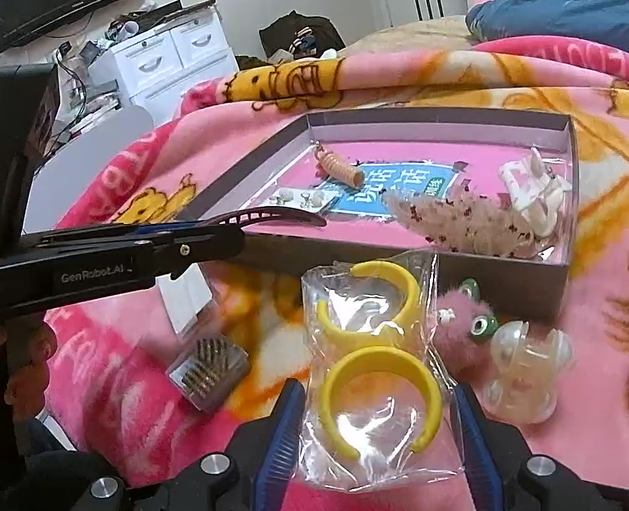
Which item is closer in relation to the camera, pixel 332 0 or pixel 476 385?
pixel 476 385

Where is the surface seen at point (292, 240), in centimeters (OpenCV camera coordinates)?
(-1.4, -1.0, 24.5)

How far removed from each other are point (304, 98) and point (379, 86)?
0.13m

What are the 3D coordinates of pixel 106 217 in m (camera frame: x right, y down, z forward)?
(-0.322, -0.064, 0.532)

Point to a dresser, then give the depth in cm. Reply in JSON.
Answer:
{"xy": [167, 53], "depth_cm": 133.5}

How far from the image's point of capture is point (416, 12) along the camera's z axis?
2.81 metres

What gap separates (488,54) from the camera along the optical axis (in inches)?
17.55

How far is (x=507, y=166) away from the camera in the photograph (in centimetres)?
26.4

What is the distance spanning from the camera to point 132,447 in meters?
0.20

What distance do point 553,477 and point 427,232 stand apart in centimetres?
17.4

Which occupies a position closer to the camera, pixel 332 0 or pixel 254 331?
pixel 254 331

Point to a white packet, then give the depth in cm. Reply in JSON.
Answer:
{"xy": [186, 295], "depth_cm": 28.0}

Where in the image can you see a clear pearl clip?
(525,377)

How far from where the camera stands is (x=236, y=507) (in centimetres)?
6.4

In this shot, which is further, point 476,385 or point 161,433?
point 161,433

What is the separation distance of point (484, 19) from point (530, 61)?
0.39 meters

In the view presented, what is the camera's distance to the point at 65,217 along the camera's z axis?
50.8 centimetres

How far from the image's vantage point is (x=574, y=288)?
0.633 feet

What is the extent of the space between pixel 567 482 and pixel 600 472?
9.6 cm

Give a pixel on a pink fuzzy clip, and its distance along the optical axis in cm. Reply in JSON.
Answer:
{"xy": [459, 331], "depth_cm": 16.4}

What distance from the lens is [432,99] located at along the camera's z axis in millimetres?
491
